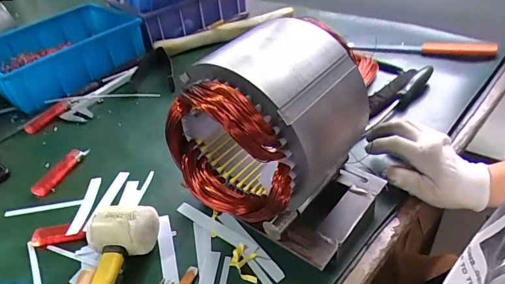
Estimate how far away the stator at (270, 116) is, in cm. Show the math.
Edge pixels: (181, 175), (358, 68)
Physical span: about 19.6 cm
Span in the image = sqrt((358 - 181)^2 + (175 - 68)^2) = 207 px
Focal length: about 370 px
Distance = focal length * physical span / span in the image = 370 * 19.6 / 207 = 35.0 cm
